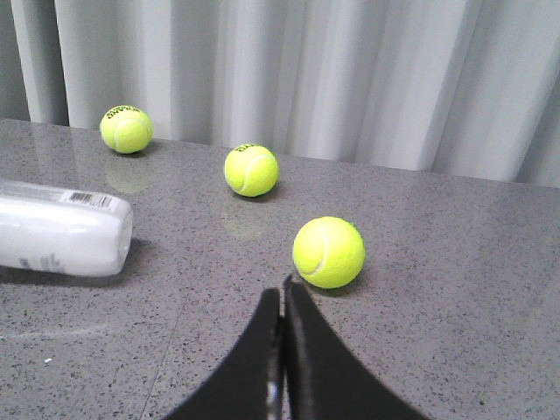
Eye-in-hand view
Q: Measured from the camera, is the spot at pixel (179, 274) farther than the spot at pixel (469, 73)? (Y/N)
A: N.
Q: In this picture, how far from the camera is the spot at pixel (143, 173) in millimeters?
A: 576 mm.
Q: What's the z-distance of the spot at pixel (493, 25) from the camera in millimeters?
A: 607 mm or so.
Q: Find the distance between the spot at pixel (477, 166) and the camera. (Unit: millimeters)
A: Estimated at 699 mm.
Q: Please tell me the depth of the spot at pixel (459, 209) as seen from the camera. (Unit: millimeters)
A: Approximately 585 mm.
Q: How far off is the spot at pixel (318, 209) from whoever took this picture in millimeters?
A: Its depth is about 543 mm.
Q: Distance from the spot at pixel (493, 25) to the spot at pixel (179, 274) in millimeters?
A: roughly 543 mm
